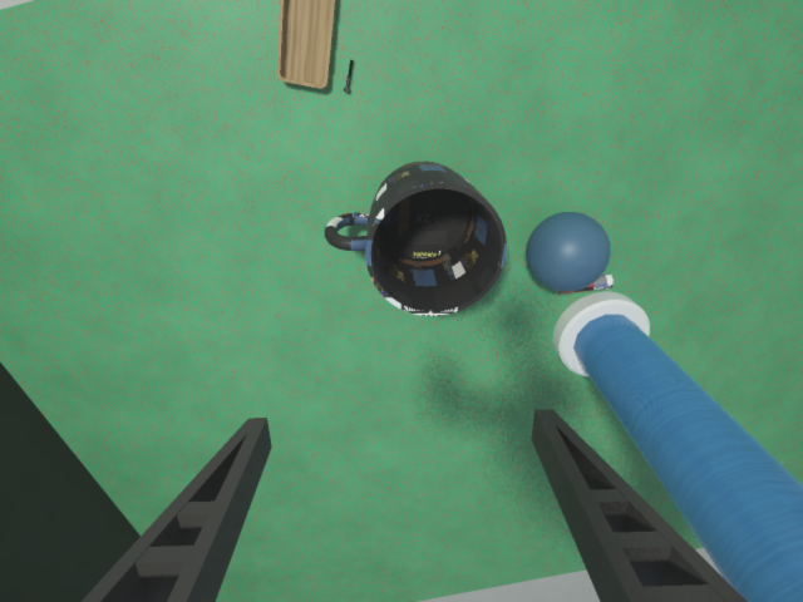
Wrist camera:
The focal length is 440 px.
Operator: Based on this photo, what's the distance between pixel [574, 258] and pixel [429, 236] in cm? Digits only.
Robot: 12.1
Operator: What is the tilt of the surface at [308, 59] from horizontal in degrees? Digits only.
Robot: 0
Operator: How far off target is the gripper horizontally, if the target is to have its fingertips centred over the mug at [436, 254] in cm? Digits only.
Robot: 4.2
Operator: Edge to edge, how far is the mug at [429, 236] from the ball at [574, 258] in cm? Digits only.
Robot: 4.3
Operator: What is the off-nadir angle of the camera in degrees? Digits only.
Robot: 28
